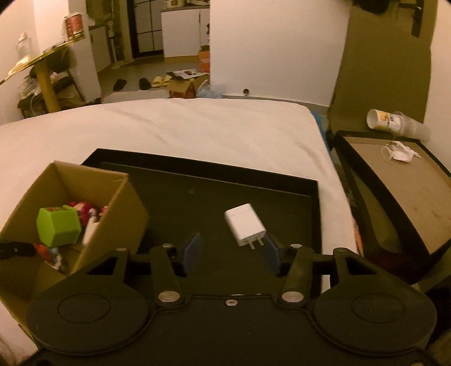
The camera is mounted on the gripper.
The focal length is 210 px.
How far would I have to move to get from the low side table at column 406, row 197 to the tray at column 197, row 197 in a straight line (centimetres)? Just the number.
44.4
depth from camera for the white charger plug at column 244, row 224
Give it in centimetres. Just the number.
26.8
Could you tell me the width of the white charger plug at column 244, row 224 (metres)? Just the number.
0.040
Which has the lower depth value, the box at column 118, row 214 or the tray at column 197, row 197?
box
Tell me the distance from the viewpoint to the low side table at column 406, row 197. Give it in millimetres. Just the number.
351
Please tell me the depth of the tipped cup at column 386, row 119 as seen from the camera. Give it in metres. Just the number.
0.483
